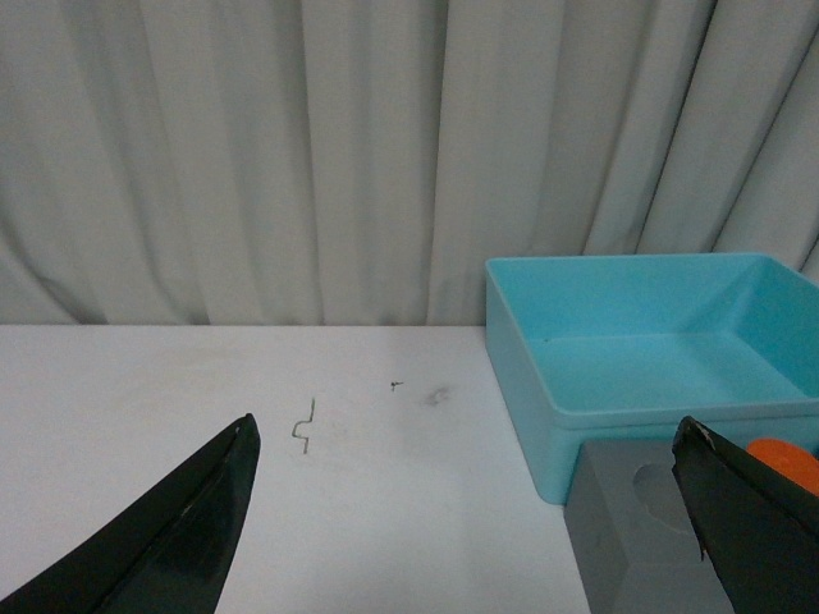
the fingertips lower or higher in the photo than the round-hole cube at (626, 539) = higher
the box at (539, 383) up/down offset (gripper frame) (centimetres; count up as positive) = -15.5
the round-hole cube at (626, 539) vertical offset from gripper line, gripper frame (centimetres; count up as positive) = -17.6
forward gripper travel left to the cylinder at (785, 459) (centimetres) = 15.9
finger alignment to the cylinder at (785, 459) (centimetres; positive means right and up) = (+23.5, -17.6)
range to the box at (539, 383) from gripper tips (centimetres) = 27.7
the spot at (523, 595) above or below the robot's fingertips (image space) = below
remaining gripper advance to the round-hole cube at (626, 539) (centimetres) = 10.1
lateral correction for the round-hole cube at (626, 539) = right
